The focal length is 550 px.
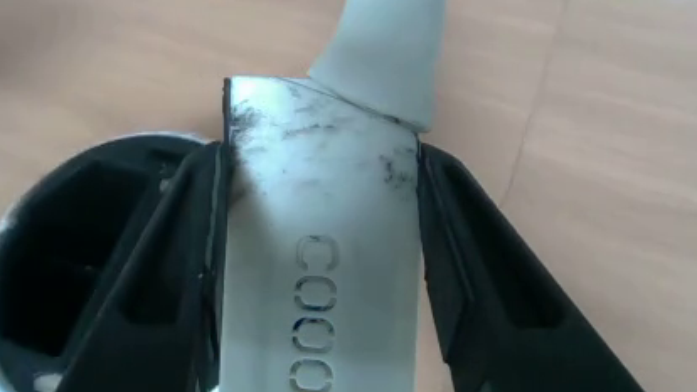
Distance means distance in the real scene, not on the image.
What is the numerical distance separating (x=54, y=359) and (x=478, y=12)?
512mm

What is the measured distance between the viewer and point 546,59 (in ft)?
1.80

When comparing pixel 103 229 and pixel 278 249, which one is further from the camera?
pixel 103 229

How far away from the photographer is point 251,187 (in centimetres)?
12.4

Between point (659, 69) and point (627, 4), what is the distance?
0.261 feet

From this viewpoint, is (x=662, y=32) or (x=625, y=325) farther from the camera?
(x=662, y=32)

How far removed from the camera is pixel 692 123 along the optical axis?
0.51 metres

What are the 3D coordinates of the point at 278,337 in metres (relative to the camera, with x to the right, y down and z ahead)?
(-0.016, 0.031, 0.122)

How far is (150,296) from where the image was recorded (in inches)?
3.44

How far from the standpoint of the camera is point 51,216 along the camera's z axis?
0.855 feet

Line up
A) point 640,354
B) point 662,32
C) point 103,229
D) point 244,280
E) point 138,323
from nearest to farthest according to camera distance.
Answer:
point 138,323, point 244,280, point 103,229, point 640,354, point 662,32

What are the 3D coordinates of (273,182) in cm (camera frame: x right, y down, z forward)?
(-1.7, -0.3, 12.4)

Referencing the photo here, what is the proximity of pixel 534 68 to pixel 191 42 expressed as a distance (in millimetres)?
358

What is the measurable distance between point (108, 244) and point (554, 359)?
0.24 m

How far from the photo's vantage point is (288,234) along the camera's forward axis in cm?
12.3

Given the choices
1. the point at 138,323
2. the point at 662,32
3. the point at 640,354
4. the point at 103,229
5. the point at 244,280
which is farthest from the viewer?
the point at 662,32

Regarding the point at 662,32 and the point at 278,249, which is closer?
the point at 278,249

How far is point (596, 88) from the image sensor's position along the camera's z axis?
0.53 meters

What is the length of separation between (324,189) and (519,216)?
376 mm

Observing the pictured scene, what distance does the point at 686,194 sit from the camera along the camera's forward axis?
0.48 m

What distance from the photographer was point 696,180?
0.48 meters

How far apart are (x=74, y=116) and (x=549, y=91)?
1.555 ft

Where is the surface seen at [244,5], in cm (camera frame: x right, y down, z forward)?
(-12.0, -22.0, 61.5)
